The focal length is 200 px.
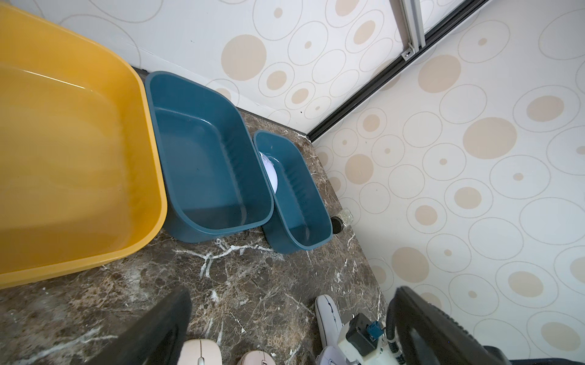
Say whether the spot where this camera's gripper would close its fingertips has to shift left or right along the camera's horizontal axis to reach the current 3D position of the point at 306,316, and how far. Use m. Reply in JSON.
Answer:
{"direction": "right", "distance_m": 0.030}

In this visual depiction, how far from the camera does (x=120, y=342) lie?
0.06 metres

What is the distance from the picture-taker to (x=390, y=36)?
0.57 metres

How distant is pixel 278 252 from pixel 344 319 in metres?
0.22

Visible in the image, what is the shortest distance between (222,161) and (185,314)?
1.052ft

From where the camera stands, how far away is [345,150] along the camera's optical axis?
2.558 feet

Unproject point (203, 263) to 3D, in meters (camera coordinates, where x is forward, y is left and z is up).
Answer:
(0.279, 0.117, -0.104)

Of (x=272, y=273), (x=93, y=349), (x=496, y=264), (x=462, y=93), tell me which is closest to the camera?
(x=93, y=349)

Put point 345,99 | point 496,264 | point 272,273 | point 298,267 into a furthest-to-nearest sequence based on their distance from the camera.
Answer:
point 345,99, point 496,264, point 298,267, point 272,273

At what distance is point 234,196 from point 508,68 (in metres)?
0.74

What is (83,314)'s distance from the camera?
0.18m

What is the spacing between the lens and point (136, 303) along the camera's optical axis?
0.689 ft

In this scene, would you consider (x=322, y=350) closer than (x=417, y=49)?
Yes

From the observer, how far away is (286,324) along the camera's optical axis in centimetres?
32.9

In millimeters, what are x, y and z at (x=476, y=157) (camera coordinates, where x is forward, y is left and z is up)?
(558, -512, 65)

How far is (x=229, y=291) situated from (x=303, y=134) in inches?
24.32

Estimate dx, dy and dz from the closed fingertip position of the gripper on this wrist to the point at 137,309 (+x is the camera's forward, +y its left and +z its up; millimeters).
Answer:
(113, 155, -72)

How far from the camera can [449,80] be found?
1.952ft

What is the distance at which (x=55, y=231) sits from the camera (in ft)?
0.62

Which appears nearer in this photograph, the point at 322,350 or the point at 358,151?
the point at 322,350

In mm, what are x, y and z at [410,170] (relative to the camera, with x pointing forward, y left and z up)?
(652, -385, 36)

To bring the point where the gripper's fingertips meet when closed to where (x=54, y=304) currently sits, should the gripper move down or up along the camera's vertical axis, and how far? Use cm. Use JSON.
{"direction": "down", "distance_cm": 4.6}

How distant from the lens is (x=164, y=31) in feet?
1.16

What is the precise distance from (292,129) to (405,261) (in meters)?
0.56

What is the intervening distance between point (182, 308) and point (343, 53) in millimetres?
633

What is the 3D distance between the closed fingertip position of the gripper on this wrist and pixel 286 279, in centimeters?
30.2

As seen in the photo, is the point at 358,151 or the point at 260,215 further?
the point at 358,151
